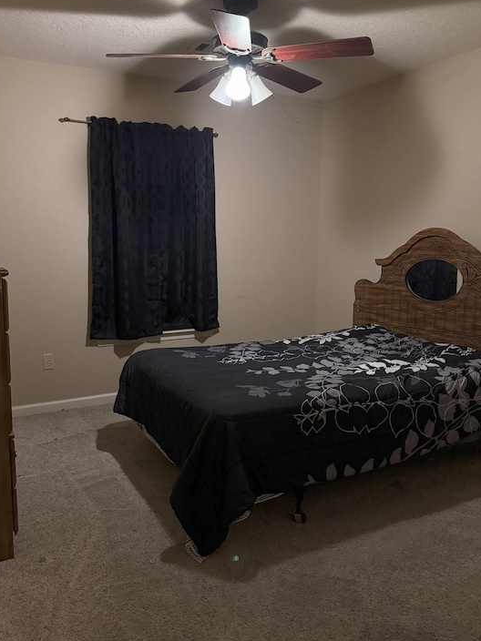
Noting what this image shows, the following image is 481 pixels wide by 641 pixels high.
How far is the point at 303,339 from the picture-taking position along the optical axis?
3.72 metres

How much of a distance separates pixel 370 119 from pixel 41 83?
2663 millimetres

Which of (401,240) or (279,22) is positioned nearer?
(279,22)

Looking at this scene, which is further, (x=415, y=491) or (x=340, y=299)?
(x=340, y=299)

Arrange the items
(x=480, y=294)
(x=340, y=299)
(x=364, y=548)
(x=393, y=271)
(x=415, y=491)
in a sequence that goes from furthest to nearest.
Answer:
1. (x=340, y=299)
2. (x=393, y=271)
3. (x=480, y=294)
4. (x=415, y=491)
5. (x=364, y=548)

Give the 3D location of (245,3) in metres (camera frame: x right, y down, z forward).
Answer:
(0.03, -1.71, 2.80)

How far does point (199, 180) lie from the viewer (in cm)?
435

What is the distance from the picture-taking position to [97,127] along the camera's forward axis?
155 inches

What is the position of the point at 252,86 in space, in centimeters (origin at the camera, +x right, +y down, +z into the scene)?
(7, -139, 309)

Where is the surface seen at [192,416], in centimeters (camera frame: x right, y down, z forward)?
(-22, 44, 239)

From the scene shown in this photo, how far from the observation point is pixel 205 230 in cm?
443

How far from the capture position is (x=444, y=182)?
3873 mm

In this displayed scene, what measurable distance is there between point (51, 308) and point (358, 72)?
3001 millimetres

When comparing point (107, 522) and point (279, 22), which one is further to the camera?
point (279, 22)

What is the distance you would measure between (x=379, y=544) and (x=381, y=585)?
0.93ft

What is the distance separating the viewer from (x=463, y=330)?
139 inches

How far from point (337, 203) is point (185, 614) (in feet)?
12.8

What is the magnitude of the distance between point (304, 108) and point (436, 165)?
1.54m

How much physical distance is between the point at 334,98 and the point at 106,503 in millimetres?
4016

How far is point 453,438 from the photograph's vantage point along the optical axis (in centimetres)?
283

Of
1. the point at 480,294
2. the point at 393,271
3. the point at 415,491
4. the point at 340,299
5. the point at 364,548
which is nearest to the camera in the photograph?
the point at 364,548

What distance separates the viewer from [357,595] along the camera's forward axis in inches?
77.8

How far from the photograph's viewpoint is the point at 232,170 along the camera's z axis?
15.1 feet
